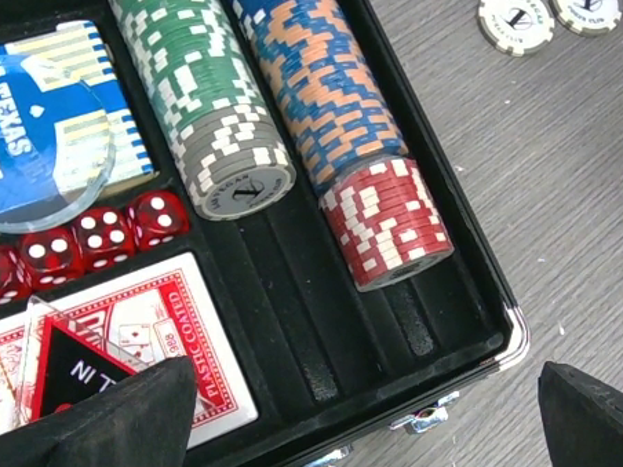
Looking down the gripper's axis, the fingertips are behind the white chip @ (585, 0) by 232 millimetres.
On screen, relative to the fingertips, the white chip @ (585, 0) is higher.
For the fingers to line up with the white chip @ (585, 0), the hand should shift 111 millimetres to the right.
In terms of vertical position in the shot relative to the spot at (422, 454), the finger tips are further up.
